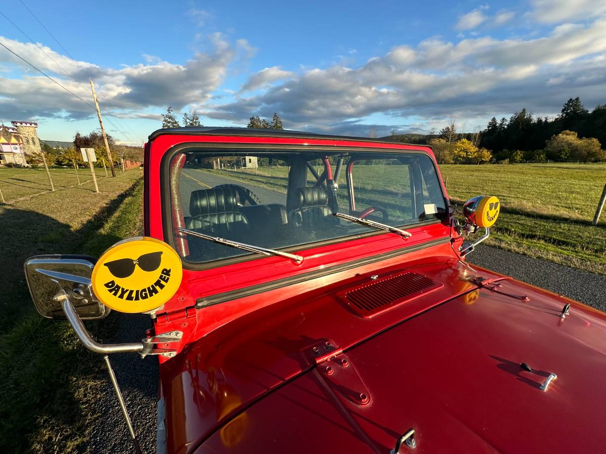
If I'm looking through this camera, how far away is the chrome mirror housing (millimetres)?
=> The distance between the lens and the chrome mirror housing is 700 millimetres.
If I'm looking through this camera, how far away is the spot at pixel (562, 377) (millimetres)?
=> The distance between the lens and the spot at pixel (562, 377) is 682 millimetres.
If I'm looking through this camera, how far away is the windshield wiper seen at (243, 246) (millimetres)?
=> The distance between the lens and the windshield wiper seen at (243, 246) is 900 millimetres.
If I'm looking through this camera, how far away is the yellow light cover seen at (137, 275) (millimetres)?
=> The distance between the lens and the yellow light cover seen at (137, 275) is 695 millimetres.
If I'm looking through this camera, how far away is the mirror bracket seen at (114, 348) (millimetres)?
=> The distance between the lens and the mirror bracket seen at (114, 348) is 678 millimetres.
If I'm looking through this camera, how far away is the spot at pixel (428, 253) (millimetres)?
=> The distance between the lens and the spot at pixel (428, 253) is 1283 millimetres.
The spot at pixel (357, 272) vs the spot at pixel (270, 383), which is nearer the lens?
=> Between the spot at pixel (357, 272) and the spot at pixel (270, 383), the one that comes first in depth is the spot at pixel (270, 383).
How far do you reckon the spot at pixel (270, 383) is from the windshield wiper seen at (243, 246) (millimetres)?
=> The windshield wiper seen at (243, 246) lies at a distance from the spot at pixel (270, 383) of about 352 millimetres.
